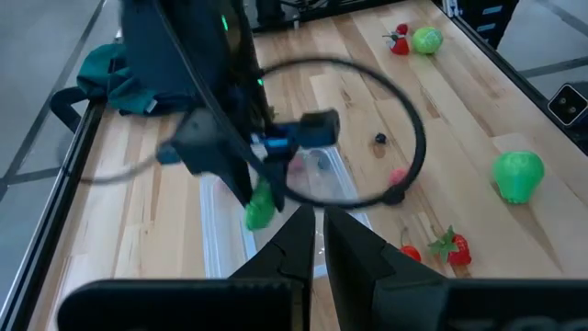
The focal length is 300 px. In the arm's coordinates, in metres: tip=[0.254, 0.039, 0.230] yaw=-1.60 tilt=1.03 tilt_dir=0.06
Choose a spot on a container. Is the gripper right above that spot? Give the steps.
Container: at (322, 179)
Where the gripper would land: below the image
Gap right in the image ≈ -0.012 m
Gap up in the image ≈ 0.199 m
Image right, in the arm's axes = (cos(yaw), sin(yaw)) = (cos(-1.60), sin(-1.60)) = (-0.029, -1.000)
Image up, in the arm's axes = (-sin(yaw), cos(yaw)) = (1.000, -0.029)
Move = gap right · image right + gap up · image up = -0.012 · (-0.029, -1.000) + 0.199 · (1.000, -0.029) = (0.199, 0.006) m
Target = tip + move = (0.254, 0.039) + (0.199, 0.006) = (0.453, 0.045) m
Distance to move = √(0.199² + 0.006²) = 0.199 m
Lined up (within 0.02 m)? 0.199 ≥ 0.02, so no
